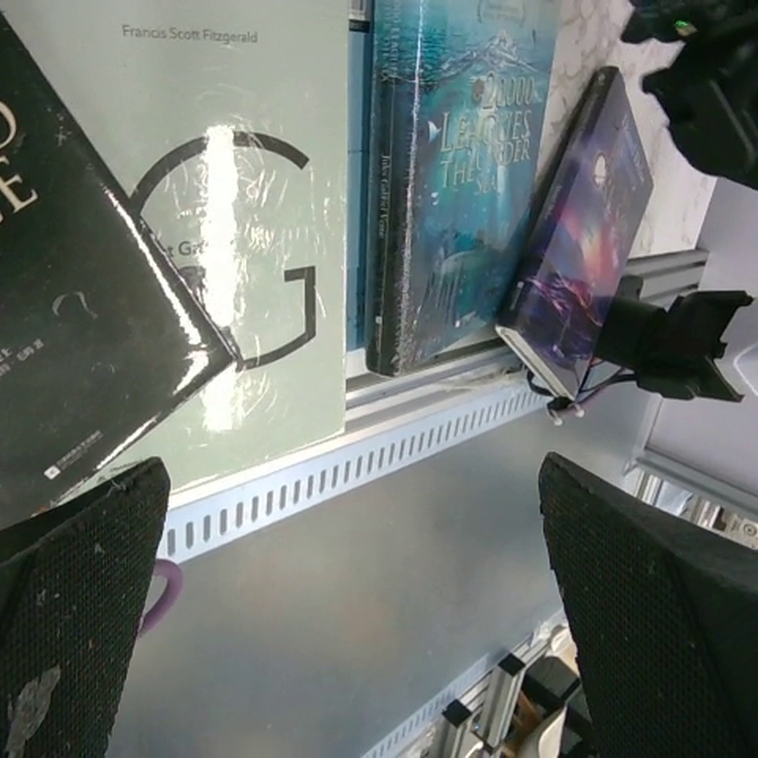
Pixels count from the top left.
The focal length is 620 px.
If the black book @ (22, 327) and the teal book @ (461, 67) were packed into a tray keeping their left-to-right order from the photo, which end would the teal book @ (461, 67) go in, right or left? right
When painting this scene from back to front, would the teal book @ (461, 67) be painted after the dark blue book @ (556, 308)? yes
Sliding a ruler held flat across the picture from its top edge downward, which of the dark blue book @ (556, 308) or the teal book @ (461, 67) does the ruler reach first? the teal book
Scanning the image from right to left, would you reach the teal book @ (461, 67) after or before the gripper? before
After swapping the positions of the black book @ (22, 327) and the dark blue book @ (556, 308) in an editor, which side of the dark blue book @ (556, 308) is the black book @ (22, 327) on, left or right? right
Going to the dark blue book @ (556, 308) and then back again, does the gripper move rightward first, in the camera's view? yes
